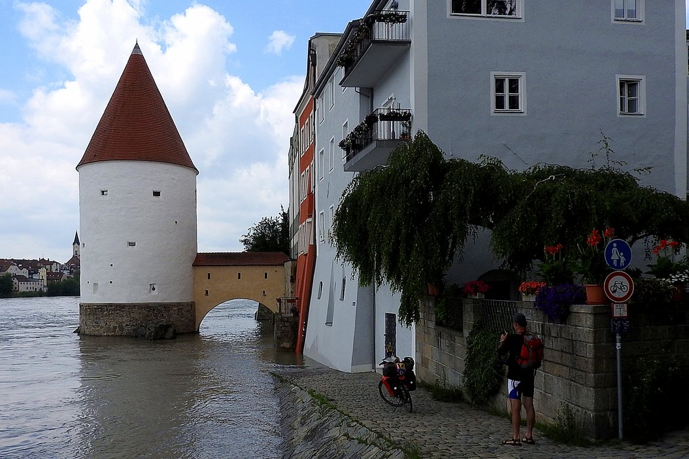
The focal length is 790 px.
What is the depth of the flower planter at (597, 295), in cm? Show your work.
Endpoints: (585, 300), (607, 300)
Actual size ≈ 25.7 cm
Size in the image = 607 - 585 = 22 px
Distance from the camera = focal length · actual size / size in the image = 790 · 25.7 / 22 = 922.9 cm
